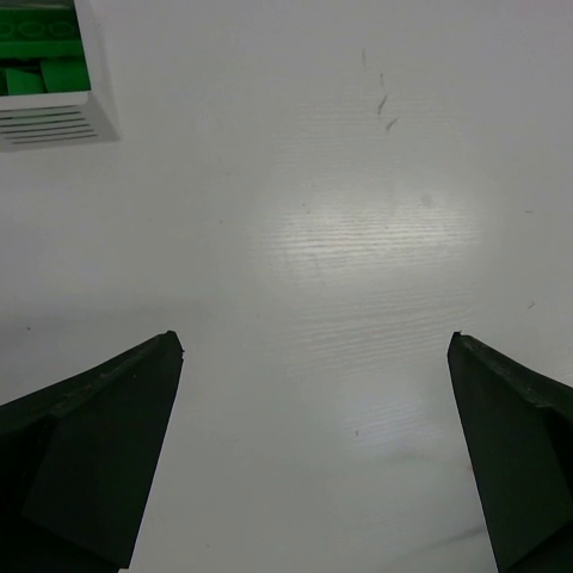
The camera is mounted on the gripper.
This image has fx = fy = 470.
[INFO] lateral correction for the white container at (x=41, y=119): Left.
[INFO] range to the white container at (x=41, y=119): 25.3 centimeters.
